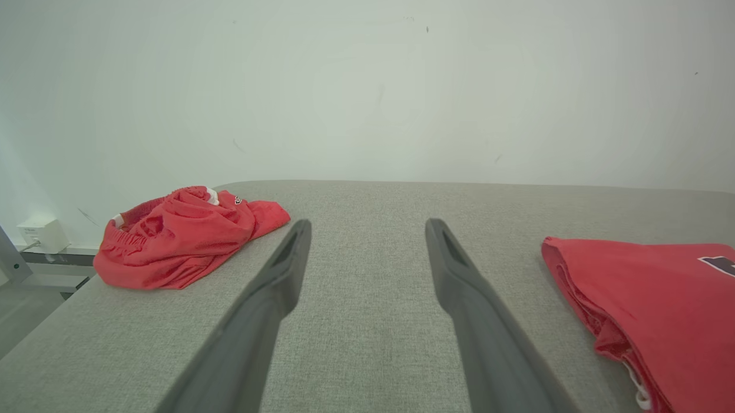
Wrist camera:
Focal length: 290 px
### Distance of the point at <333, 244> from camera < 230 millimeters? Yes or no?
no

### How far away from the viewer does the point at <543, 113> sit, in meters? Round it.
0.60 meters from the camera.

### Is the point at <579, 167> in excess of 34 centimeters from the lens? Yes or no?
yes

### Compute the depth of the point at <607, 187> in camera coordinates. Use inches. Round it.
The camera is 19 inches from the point at <607, 187>.

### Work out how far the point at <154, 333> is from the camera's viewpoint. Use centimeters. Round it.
Roughly 23 centimeters from the viewpoint.

